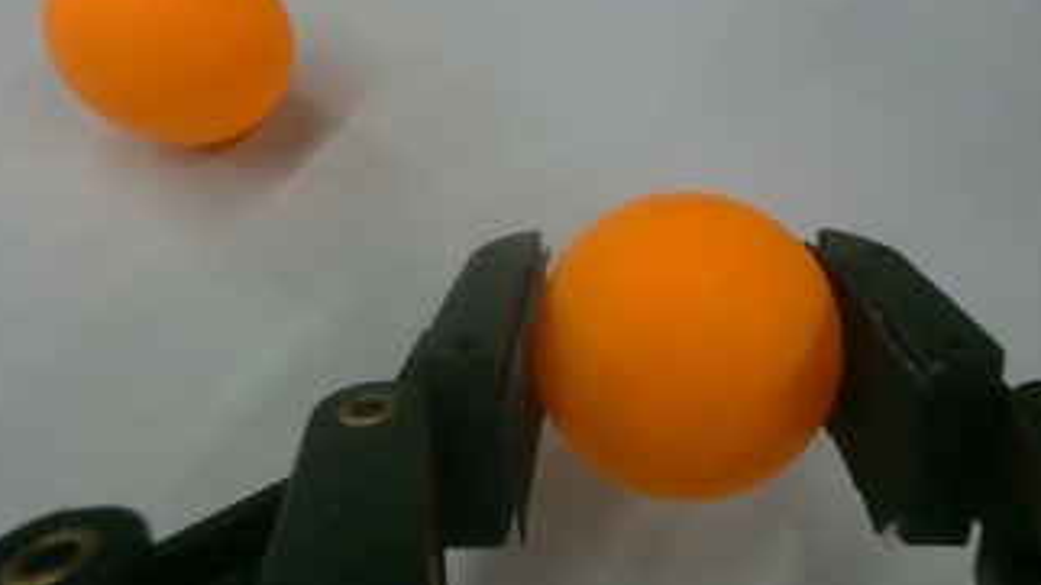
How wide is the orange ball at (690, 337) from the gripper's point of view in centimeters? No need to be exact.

approx. 3 centimetres

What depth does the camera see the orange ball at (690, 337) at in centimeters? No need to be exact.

approx. 7 centimetres

